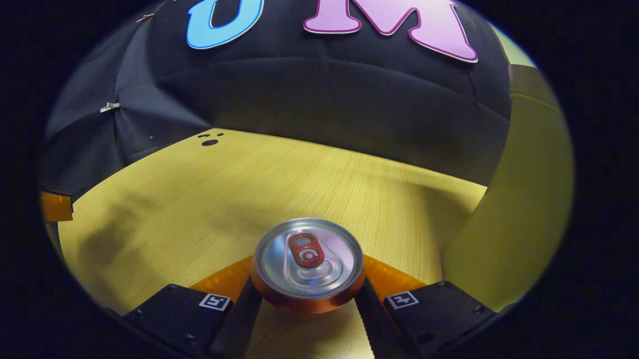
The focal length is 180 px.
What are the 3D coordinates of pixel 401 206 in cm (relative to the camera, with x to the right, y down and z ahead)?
(14.5, 5.4, 29.3)

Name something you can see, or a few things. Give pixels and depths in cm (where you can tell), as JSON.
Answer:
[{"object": "bin", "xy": [513, 206]}, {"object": "can", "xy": [308, 263], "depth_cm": 8.6}]

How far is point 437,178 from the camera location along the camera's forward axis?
392 mm

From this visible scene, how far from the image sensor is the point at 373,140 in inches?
16.68

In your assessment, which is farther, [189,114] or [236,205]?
[189,114]

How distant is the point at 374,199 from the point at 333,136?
237 mm

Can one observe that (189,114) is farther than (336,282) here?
Yes

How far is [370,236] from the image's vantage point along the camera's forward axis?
23.3cm

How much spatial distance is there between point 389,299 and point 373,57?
1.307 feet

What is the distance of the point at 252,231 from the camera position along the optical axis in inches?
8.70

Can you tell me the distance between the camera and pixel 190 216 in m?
0.22

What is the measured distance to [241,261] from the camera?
0.12 meters

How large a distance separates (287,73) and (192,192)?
35.8 centimetres

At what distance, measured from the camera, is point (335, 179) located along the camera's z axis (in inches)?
13.94

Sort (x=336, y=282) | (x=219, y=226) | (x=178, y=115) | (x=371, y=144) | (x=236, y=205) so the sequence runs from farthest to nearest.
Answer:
(x=178, y=115) → (x=371, y=144) → (x=236, y=205) → (x=219, y=226) → (x=336, y=282)

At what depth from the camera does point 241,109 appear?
0.47m

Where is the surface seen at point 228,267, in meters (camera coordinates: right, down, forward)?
(-0.064, 0.072, 0.103)

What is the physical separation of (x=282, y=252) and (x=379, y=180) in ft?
1.02
